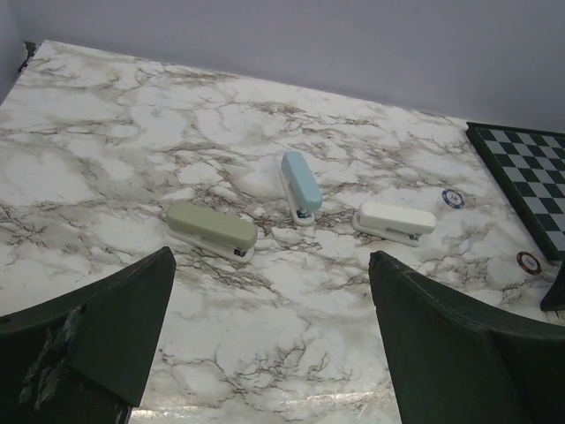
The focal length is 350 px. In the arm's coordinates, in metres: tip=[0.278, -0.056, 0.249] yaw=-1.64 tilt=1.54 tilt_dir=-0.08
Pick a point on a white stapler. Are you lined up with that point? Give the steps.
White stapler: at (399, 224)
Going straight down, the gripper lands at: (216, 384)
Gap right in the picture ≈ 0.213 m
Gap up in the picture ≈ 0.196 m
Picture right, in the arm's axes = (cos(yaw), sin(yaw)) = (cos(-1.64), sin(-1.64)) = (-0.069, -0.998)
Picture up, in the arm's axes = (-sin(yaw), cos(yaw)) = (0.998, -0.069)
Move = gap right * picture right + gap up * picture up = 0.213 * (-0.069, -0.998) + 0.196 * (0.998, -0.069) = (0.181, -0.226) m
New position = tip + move = (0.278, -0.056) + (0.181, -0.226) = (0.459, -0.282) m
Distance to move = sqrt(0.181^2 + (-0.226)^2) = 0.290 m
Lined up (within 0.02 m)? 0.290 >= 0.02, so no
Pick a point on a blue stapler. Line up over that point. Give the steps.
Blue stapler: at (301, 187)
Going straight down, the gripper lands at: (216, 384)
Gap right in the picture ≈ 0.076 m
Gap up in the picture ≈ 0.225 m
Picture right, in the arm's axes = (cos(yaw), sin(yaw)) = (cos(-1.64), sin(-1.64)) = (-0.069, -0.998)
Picture up, in the arm's axes = (-sin(yaw), cos(yaw)) = (0.998, -0.069)
Move = gap right * picture right + gap up * picture up = 0.076 * (-0.069, -0.998) + 0.225 * (0.998, -0.069) = (0.219, -0.091) m
New position = tip + move = (0.278, -0.056) + (0.219, -0.091) = (0.497, -0.147) m
Distance to move = sqrt(0.219^2 + (-0.091)^2) = 0.237 m
Lined up to begin with (within 0.02 m)? 0.237 >= 0.02, so no
